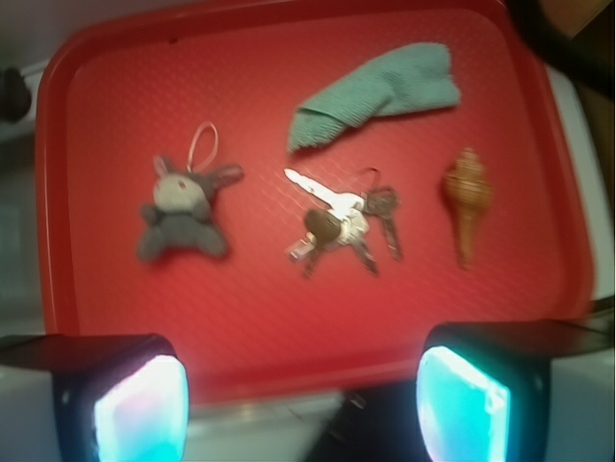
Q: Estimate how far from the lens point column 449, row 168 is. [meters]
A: 0.243 meters.
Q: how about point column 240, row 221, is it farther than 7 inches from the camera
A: Yes.
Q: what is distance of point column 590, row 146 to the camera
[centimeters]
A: 24.5 centimeters.
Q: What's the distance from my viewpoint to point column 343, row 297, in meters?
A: 0.235 meters.
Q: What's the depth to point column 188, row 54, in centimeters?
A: 25.6 centimeters.
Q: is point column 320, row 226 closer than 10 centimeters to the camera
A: No.
